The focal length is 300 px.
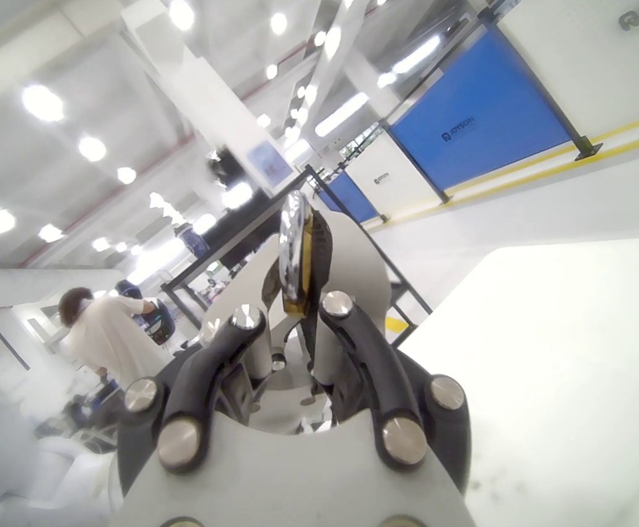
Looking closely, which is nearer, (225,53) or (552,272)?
(552,272)

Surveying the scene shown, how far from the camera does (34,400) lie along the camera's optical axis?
3873mm

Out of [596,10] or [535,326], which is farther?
[596,10]

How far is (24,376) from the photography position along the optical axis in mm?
3973

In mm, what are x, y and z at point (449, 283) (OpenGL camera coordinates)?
(900, -137, -2121)

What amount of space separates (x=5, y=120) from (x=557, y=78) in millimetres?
4966

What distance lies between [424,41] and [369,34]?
1258 mm

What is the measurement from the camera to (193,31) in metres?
3.283

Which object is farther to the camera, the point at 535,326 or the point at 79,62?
the point at 79,62

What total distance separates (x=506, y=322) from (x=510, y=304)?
4.2 cm

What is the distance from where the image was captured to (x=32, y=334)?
4.422 metres

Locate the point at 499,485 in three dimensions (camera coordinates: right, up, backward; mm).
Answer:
(184, -227, -315)

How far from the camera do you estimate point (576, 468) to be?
27.7 centimetres

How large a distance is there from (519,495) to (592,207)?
1846mm

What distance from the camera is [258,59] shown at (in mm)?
4409

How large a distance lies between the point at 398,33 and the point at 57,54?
6006mm

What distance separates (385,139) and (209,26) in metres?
2.654

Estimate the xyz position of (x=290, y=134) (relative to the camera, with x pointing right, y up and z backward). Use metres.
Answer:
(-0.640, 2.849, -6.335)

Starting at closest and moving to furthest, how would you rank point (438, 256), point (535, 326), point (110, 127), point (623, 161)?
point (535, 326) → point (623, 161) → point (438, 256) → point (110, 127)

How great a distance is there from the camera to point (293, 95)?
19.350ft

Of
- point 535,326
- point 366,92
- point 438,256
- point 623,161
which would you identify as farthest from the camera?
point 366,92

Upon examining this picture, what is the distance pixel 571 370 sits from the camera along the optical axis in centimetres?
35.4

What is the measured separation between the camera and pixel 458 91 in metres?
2.292
